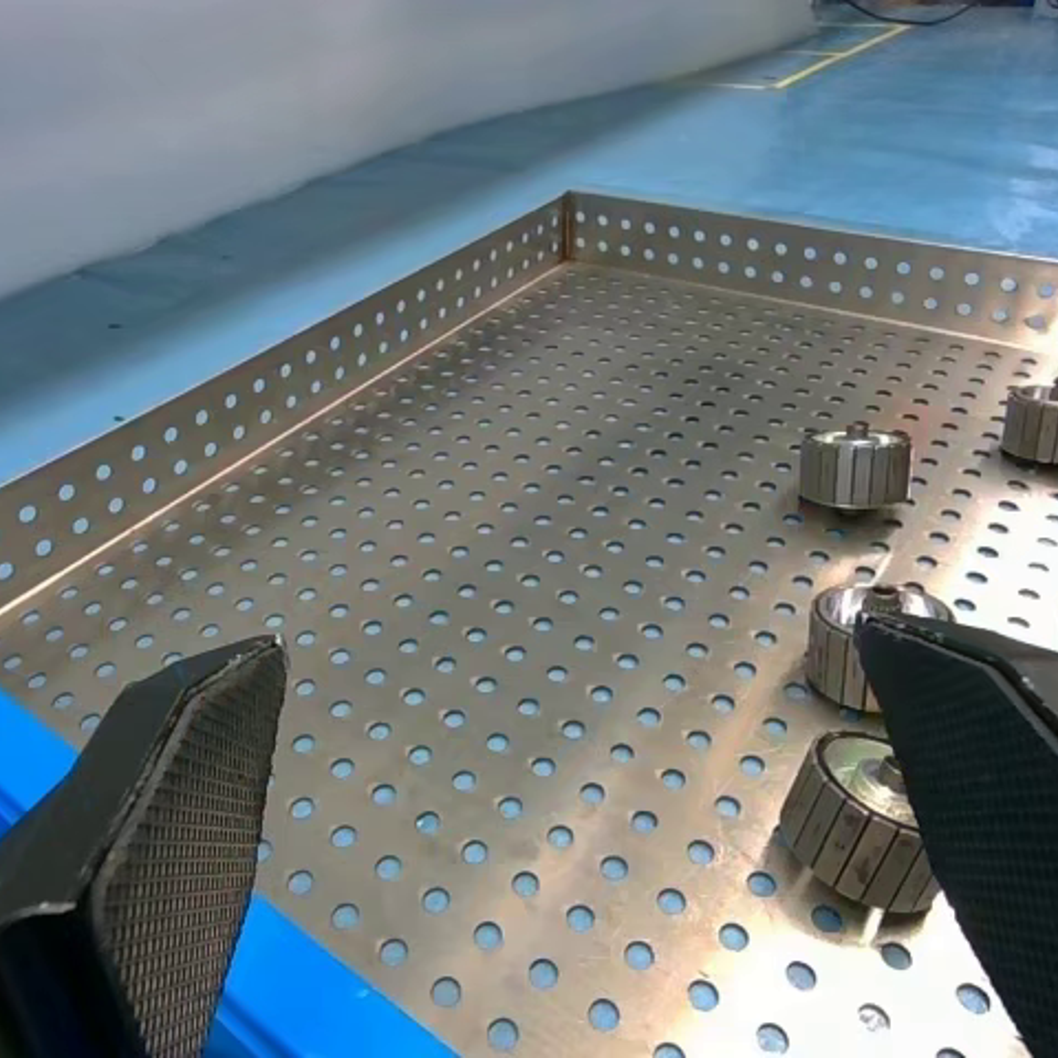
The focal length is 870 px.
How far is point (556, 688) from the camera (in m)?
0.245
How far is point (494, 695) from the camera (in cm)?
24.4
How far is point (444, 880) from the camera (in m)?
0.200
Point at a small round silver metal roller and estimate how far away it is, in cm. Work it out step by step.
Location: (856, 463)
Opposite edges: (801, 467), (909, 467)
Span in pixels = 909 − 801 = 108 px
Actual span ≈ 3.5 cm
Distance = focal length × actual span / span in pixels = 870 × 3.5 / 108 = 28.2 cm
